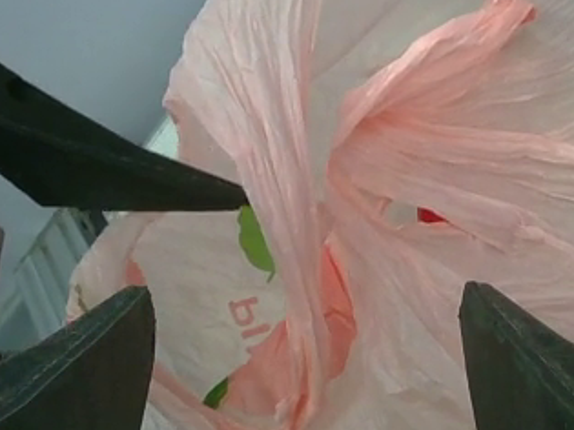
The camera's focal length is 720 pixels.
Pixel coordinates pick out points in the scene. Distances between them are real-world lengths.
The distance from the point at x=525, y=328 to the point at x=92, y=153 is 5.7 inches.
Straight-line distance, the point at x=509, y=378 to the point at x=57, y=31: 23.5 inches.
In this photo, of the point at x=163, y=82 and the point at x=525, y=328, the one closer to the camera is the point at x=525, y=328.
The direct distance between the point at x=163, y=82 and the point at x=480, y=381 works out to 24.1 inches.
The image puts the point at x=480, y=381 at a depth of 5.0 inches.
In camera coordinates, the point at x=509, y=378 has a depth of 4.2 inches.
